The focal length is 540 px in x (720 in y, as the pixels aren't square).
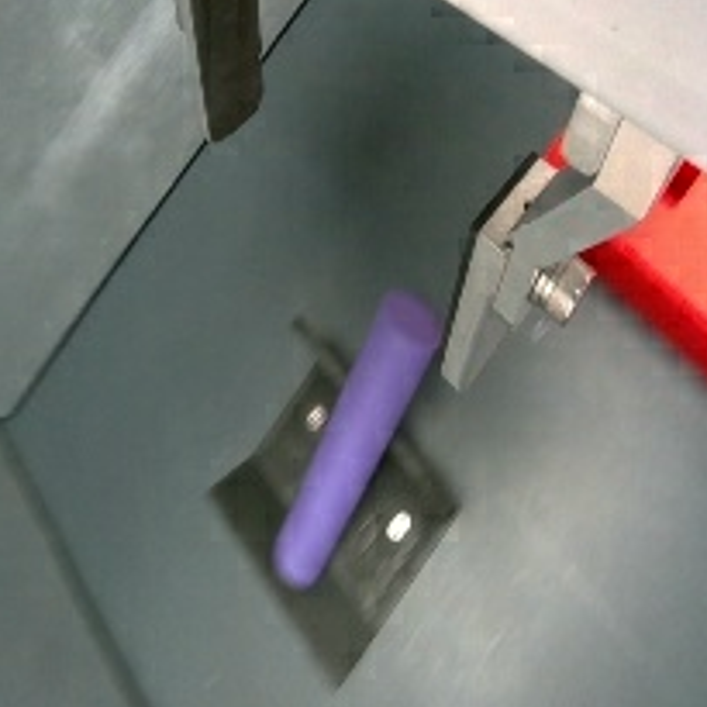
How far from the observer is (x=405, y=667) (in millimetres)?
344

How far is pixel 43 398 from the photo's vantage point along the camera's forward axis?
1.394 feet

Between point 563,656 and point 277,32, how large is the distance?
38.7cm

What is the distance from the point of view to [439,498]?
292 millimetres

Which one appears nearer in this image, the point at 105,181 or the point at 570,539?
the point at 570,539

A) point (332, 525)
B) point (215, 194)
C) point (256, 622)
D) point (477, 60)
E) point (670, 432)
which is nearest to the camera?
point (332, 525)

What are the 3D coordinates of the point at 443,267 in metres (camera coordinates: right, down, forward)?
(0.061, -0.045, 0.377)

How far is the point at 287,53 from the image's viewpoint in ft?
1.397

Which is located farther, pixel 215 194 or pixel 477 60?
pixel 215 194

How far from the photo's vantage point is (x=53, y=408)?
421 mm

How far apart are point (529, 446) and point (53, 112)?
381 millimetres

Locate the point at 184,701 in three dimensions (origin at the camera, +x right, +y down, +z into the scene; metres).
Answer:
(-0.116, 0.179, 0.367)

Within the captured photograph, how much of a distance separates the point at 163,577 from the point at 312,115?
11.14 inches

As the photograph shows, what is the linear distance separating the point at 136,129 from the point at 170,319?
0.115m

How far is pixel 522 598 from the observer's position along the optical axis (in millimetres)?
338

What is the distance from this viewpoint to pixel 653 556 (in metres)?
0.328

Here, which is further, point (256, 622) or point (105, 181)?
point (105, 181)

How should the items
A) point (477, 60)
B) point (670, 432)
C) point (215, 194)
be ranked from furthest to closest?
point (215, 194) → point (477, 60) → point (670, 432)

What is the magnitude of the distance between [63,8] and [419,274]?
295 mm

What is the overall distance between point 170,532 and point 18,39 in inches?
11.44

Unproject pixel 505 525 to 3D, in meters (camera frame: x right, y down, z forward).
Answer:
(0.093, 0.080, 0.345)

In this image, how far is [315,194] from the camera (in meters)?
0.403

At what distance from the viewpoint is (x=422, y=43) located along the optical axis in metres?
0.404
